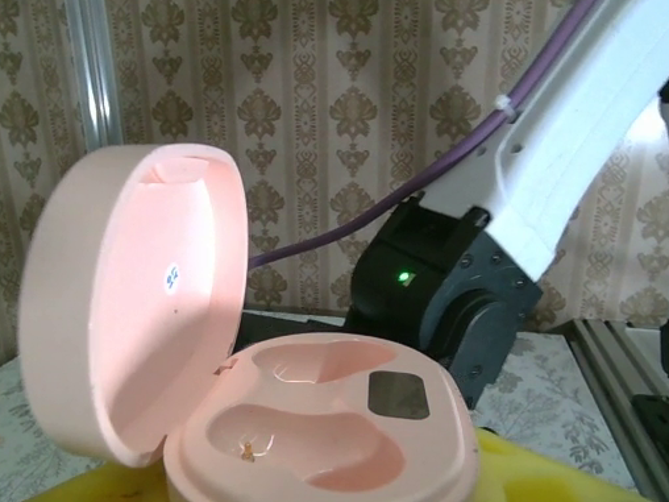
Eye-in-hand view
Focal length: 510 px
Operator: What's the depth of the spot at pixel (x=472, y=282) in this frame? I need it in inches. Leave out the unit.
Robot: 9.1
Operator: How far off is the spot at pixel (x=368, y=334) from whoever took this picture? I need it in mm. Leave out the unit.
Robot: 269
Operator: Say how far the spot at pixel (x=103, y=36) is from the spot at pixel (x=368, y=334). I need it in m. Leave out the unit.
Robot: 0.719
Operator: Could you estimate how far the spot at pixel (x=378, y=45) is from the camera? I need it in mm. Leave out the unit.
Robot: 709
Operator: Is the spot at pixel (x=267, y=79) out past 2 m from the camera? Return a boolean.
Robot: false
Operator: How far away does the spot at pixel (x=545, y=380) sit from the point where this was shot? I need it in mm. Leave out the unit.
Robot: 596
